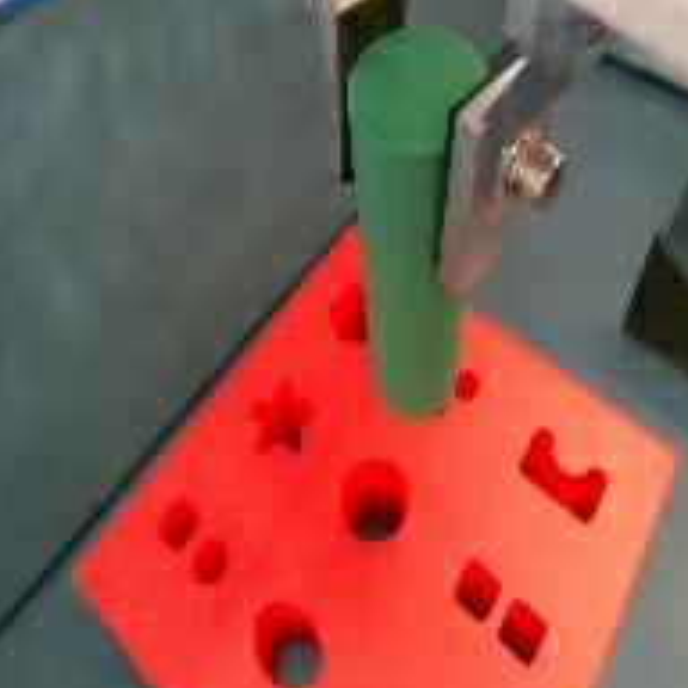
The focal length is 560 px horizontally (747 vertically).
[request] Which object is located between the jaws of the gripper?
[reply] The green cylinder.
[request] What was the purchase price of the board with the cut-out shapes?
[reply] The photo cannot show its price.
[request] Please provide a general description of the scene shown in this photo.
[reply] A metal gripper holds a green cylinder upright above a red board. The board has several holes of different shapes, including round ones and a star, and it rests on a dark grey surface.
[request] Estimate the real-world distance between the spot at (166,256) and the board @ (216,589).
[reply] 17.5 cm.
